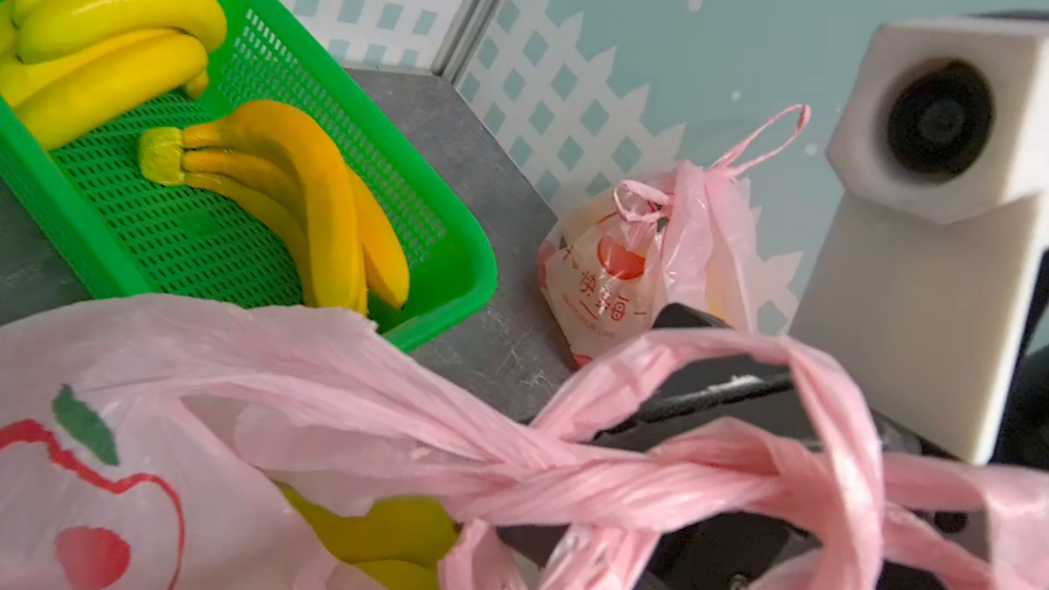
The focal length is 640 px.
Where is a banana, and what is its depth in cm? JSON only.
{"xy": [104, 9], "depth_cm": 40.8}
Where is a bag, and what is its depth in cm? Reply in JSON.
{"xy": [104, 571], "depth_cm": 13.2}
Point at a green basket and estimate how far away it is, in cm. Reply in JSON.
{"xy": [213, 257], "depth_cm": 46.5}
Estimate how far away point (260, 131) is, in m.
0.440
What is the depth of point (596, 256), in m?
0.565
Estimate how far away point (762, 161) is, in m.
0.657
